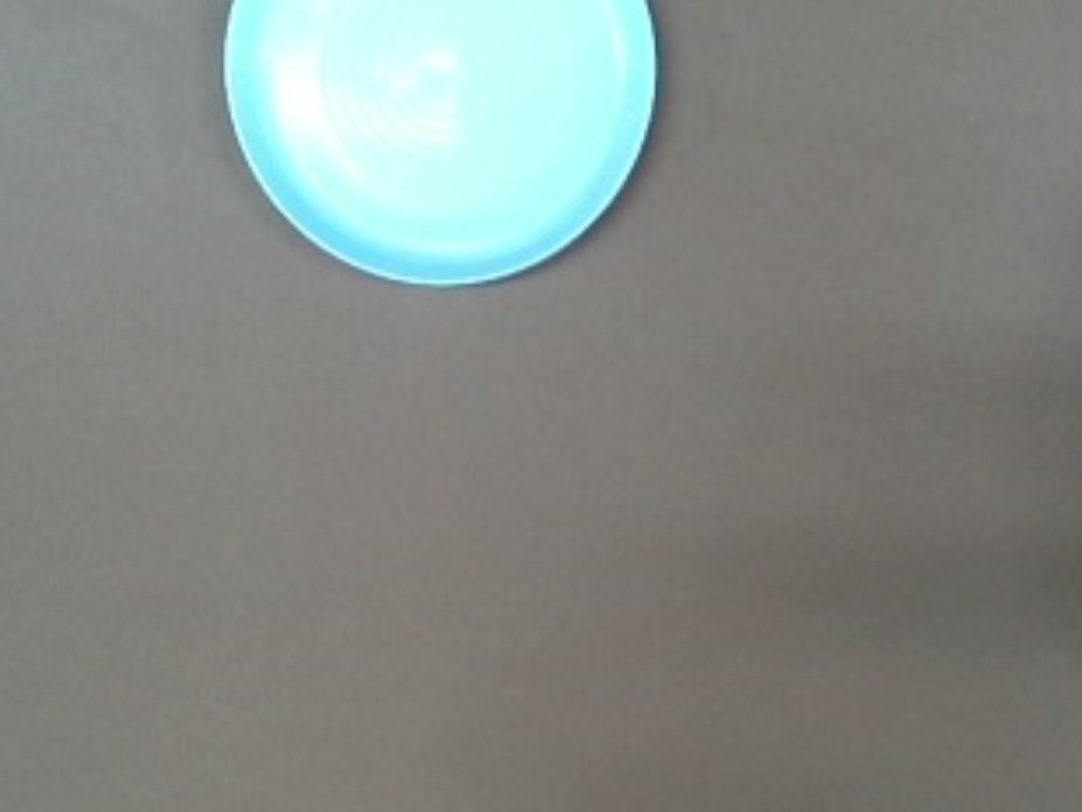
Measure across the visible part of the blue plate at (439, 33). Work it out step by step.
True size ≈ 18.4 cm
Edge pixels: (225, 64), (653, 64)
Size in pixels = 653 - 225 = 428 px
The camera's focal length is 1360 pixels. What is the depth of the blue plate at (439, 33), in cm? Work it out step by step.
Depth = focal length * true size / size in pixels = 1360 * 18.4 / 428 = 58.5 cm
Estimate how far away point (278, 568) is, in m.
0.630
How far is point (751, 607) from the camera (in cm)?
63.6
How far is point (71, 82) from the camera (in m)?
0.598
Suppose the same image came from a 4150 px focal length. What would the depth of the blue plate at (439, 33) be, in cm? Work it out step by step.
Depth = focal length * true size / size in pixels = 4150 * 18.4 / 428 = 178.4 cm
